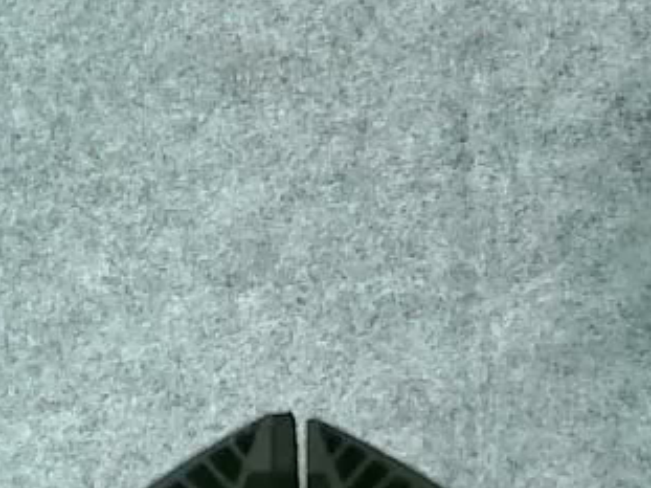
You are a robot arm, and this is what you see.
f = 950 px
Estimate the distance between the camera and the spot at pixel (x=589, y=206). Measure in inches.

Roughly 8.5 in from the viewpoint.

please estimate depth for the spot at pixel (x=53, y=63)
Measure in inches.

I'd estimate 9.7 in.

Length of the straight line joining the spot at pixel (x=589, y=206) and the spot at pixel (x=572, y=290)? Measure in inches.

It's about 0.8 in.

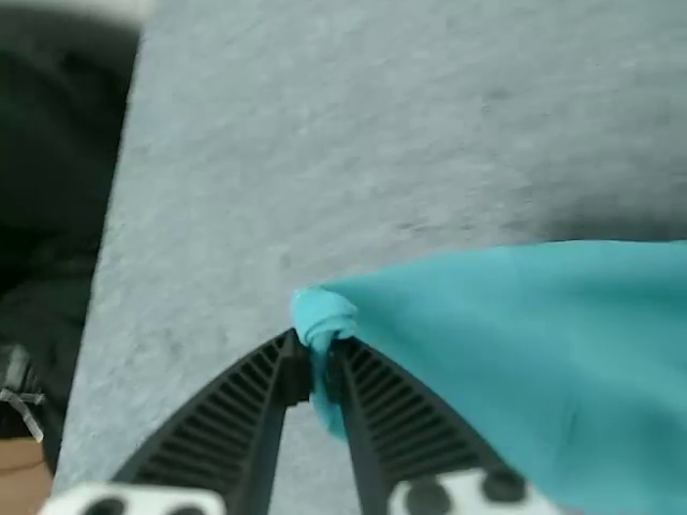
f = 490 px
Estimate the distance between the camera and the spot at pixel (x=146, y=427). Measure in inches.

Roughly 12.1 in from the viewpoint.

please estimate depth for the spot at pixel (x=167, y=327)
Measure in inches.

I'd estimate 12.2 in.

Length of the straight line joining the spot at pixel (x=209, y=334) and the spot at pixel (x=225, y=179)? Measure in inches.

It's about 3.7 in.

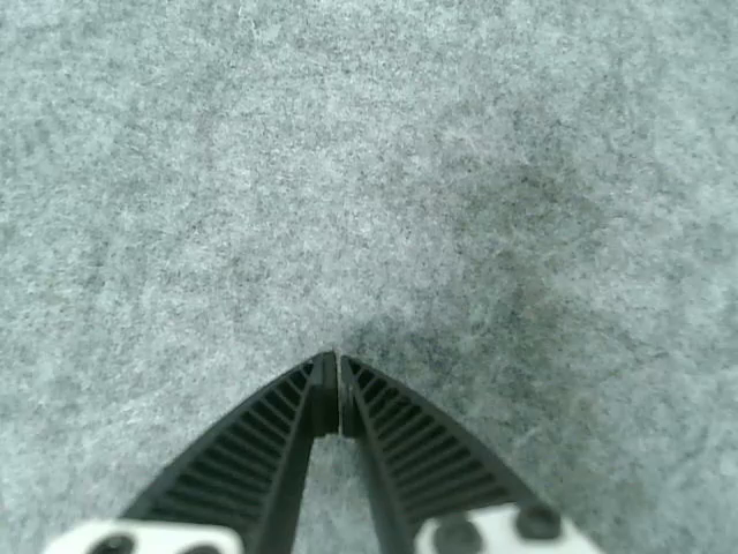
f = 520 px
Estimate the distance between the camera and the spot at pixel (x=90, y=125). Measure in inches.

Roughly 5.8 in from the viewpoint.

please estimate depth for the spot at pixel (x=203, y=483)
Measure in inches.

I'd estimate 3.3 in.

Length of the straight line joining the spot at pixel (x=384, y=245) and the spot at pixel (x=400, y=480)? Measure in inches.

It's about 3.1 in.

